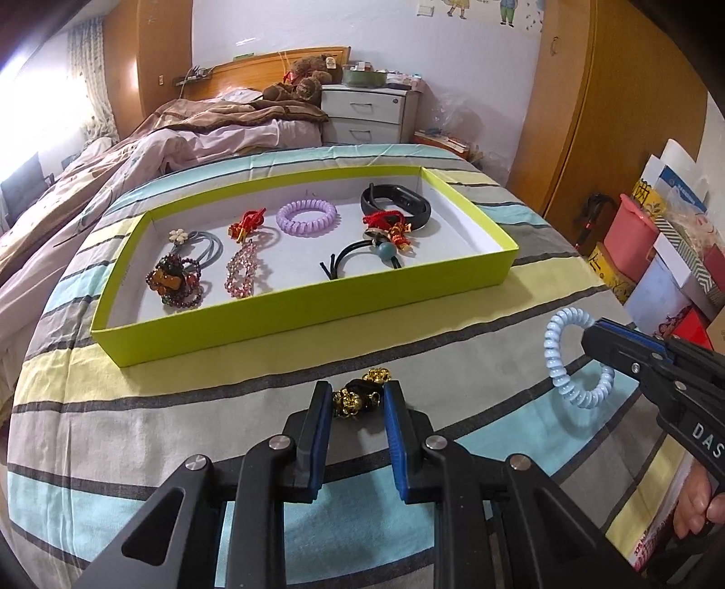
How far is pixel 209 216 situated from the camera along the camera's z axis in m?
0.219

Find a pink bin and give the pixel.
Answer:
[635,236]

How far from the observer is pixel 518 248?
167 millimetres

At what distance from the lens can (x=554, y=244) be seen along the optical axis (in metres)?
0.241

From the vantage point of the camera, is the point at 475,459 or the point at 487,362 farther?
the point at 487,362

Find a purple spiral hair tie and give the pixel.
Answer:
(307,216)

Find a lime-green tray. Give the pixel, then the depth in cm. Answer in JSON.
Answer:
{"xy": [295, 320], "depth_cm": 14.7}

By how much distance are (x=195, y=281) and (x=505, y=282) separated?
226 mm

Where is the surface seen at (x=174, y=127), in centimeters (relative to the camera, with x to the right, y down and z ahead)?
(-60.3, -61.7, 59.5)

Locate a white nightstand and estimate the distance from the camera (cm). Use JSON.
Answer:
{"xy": [367, 113], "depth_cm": 100.8}

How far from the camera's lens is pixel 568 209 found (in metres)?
0.705

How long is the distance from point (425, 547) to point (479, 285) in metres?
0.164

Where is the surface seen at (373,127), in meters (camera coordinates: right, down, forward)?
(0.062, -0.865, 1.059)

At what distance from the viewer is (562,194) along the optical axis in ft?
2.243

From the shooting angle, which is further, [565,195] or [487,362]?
[565,195]

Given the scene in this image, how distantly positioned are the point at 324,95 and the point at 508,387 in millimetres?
1377

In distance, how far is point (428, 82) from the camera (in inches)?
43.55

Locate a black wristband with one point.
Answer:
(399, 204)

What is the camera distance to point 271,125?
2.854ft

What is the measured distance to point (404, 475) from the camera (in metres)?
0.070

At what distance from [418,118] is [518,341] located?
159.1 centimetres

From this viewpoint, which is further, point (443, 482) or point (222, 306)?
point (222, 306)
